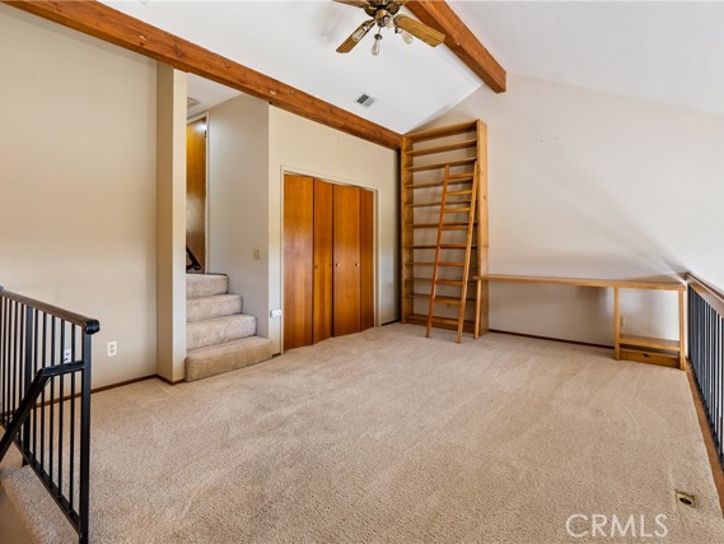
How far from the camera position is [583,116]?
4.21 meters

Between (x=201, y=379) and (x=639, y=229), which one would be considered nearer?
(x=201, y=379)

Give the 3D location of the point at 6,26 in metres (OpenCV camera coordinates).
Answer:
(-2.41, -1.66, 2.45)

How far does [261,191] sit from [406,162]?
2.50m

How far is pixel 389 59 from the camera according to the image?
3.76 meters

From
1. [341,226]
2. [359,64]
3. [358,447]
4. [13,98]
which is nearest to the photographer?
[358,447]

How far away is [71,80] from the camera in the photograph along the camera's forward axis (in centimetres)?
273

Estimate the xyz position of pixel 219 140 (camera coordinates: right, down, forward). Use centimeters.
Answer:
(-169, -155, 432)

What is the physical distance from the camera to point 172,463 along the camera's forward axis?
6.30ft

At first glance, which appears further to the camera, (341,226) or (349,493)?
(341,226)

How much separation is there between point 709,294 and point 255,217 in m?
3.60

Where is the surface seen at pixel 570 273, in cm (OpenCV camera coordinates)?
(241, 1, 434)

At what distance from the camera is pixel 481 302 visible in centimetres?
480

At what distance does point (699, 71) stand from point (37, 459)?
515 cm

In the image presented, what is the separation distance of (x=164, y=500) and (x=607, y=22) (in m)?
4.14

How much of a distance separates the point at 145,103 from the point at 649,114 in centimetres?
486

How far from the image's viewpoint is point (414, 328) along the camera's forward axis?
520cm

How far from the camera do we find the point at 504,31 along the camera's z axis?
3.59 meters

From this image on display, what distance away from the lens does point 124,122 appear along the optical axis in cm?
300

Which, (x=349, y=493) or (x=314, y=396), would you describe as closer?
(x=349, y=493)

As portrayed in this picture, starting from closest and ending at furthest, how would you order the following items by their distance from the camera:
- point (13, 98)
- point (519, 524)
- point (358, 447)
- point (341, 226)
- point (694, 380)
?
point (519, 524) → point (358, 447) → point (13, 98) → point (694, 380) → point (341, 226)

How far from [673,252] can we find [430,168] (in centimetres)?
293

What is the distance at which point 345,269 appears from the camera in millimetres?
4777
